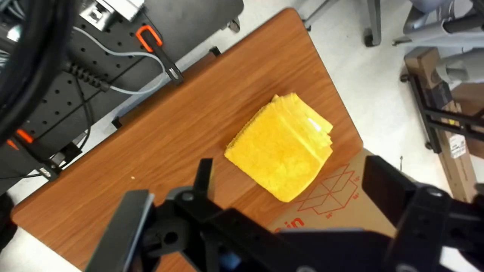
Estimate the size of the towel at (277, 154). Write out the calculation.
Physical size ≈ 18.3 cm
Opposite edges: (254, 181), (315, 111)
Size in pixels = √((315 − 254)² + (181 − 111)²) = 93 px
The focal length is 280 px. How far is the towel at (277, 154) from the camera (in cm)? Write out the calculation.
Depth = focal length × physical size ÷ size in pixels = 280 × 18.3 ÷ 93 = 55.1 cm
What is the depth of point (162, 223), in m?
0.109
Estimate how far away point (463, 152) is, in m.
1.374
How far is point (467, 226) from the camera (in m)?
0.111
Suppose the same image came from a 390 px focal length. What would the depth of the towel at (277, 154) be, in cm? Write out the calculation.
Depth = focal length × physical size ÷ size in pixels = 390 × 18.3 ÷ 93 = 76.7 cm
